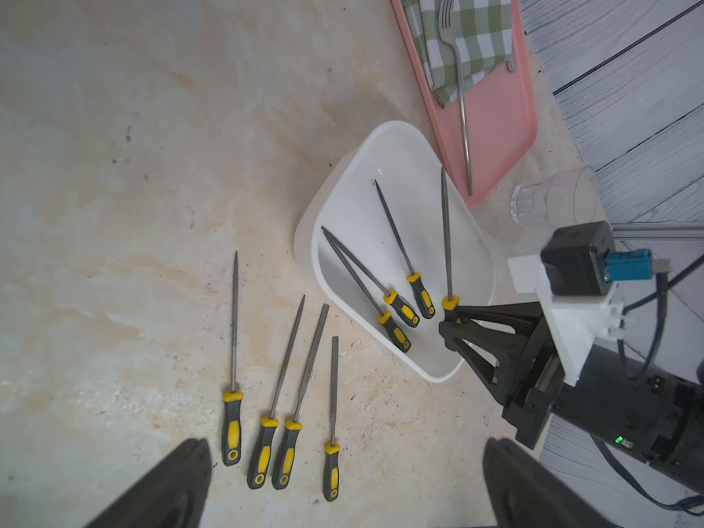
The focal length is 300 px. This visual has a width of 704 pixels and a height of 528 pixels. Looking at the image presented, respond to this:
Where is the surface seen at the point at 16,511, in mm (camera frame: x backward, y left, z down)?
(-178, 225, 154)

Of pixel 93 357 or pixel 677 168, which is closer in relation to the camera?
pixel 93 357

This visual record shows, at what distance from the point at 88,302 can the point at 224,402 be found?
0.417 feet

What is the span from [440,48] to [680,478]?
1.284ft

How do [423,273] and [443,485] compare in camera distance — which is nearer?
[423,273]

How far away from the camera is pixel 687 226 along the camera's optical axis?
2.271 feet

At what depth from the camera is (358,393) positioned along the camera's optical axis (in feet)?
1.14

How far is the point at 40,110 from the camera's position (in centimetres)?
17.5

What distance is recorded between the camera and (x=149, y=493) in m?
0.06

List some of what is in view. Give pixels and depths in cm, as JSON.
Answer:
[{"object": "fork", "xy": [462, 113], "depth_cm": 38.3}, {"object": "box", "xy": [363, 151], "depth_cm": 24.2}]

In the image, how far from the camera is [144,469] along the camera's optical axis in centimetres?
22.0

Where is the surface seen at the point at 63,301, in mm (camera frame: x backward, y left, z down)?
(-186, 194, 23)

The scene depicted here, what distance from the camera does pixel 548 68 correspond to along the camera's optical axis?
1.711 feet

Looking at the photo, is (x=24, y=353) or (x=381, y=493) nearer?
(x=24, y=353)

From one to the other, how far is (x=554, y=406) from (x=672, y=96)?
1.942 feet

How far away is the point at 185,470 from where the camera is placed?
7.4cm

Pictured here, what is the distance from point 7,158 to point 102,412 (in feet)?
0.55

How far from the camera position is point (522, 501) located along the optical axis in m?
0.07
